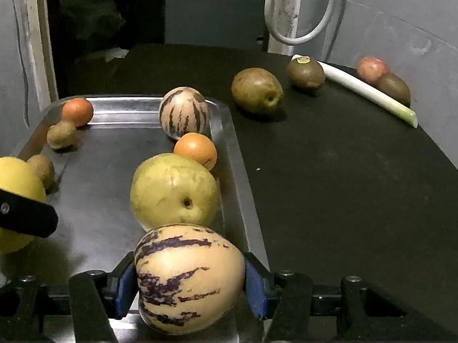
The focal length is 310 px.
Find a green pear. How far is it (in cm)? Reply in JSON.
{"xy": [172, 192], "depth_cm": 17.1}
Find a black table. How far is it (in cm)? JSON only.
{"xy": [353, 190], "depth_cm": 26.0}
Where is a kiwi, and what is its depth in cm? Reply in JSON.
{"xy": [305, 74], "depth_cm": 40.0}
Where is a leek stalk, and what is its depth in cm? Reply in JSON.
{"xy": [370, 92], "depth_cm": 41.7}
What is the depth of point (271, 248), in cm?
21.0
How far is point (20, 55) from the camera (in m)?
0.810
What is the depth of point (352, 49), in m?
0.611
